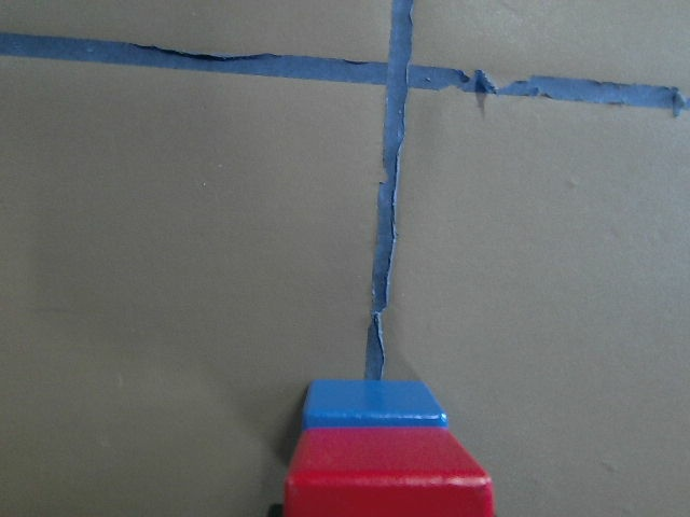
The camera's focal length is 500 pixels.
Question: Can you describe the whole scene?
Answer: A plain brownish-grey surface is crossed by two strips of worn, torn blue tape. At the bottom of the view, a shiny red block sits in front of a blue one, and the rest of the surface is mostly bare.

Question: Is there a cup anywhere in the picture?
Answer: No, there isn't.

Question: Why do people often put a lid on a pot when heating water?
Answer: A lid keeps the heat in, so the water boils sooner.

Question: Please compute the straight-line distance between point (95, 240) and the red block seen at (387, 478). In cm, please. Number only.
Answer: 16.1

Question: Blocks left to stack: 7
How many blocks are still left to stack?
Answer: There are 7 blocks left to stack.

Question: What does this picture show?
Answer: It shows a red block and a blue block close together over a brownish-grey surface marked with crossing strips of blue tape.

